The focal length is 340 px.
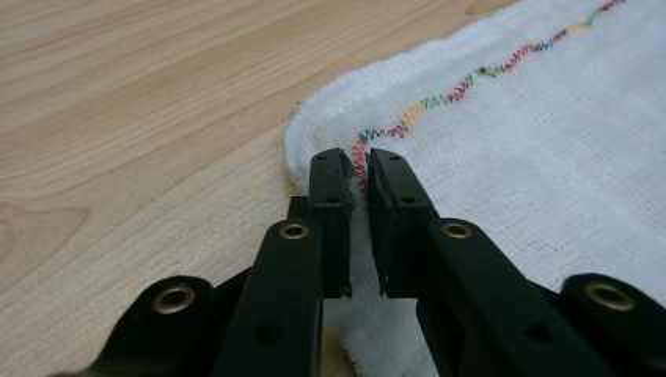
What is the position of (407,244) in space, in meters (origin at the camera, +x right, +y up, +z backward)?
(0.018, -0.013, -0.079)

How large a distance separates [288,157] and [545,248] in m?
0.082

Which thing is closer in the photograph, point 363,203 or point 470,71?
point 363,203

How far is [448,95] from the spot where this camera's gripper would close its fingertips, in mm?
52

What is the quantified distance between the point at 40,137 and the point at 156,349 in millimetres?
102

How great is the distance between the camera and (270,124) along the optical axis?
0.121m

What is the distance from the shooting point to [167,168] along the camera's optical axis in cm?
11.1

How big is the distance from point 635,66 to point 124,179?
8.34 inches

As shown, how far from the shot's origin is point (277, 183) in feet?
0.367

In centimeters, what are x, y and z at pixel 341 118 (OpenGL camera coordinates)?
(0.3, 2.2, -10.8)

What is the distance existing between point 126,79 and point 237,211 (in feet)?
0.226

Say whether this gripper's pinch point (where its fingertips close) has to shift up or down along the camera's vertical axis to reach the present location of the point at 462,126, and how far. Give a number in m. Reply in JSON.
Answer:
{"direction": "up", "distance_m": 0.028}

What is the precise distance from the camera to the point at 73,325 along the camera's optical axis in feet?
0.292

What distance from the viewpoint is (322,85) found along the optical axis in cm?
13.0

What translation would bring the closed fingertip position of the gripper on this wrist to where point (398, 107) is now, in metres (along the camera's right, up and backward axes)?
(0.012, 0.034, -0.003)

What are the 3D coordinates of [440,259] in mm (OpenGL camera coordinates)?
(21, -14, -66)

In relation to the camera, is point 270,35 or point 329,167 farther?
point 270,35

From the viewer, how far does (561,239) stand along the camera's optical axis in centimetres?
10.1

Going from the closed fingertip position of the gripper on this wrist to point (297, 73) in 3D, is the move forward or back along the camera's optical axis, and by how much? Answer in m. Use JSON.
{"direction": "forward", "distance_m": 0.020}

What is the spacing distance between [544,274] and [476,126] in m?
0.051

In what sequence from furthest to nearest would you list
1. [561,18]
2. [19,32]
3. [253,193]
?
1. [561,18]
2. [19,32]
3. [253,193]

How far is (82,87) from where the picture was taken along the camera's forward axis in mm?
122

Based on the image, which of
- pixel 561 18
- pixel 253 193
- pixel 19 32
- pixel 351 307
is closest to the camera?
pixel 351 307

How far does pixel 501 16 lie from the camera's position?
15.8 centimetres

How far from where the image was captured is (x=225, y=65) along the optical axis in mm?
131

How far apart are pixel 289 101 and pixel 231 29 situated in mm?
44

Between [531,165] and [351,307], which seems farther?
[531,165]
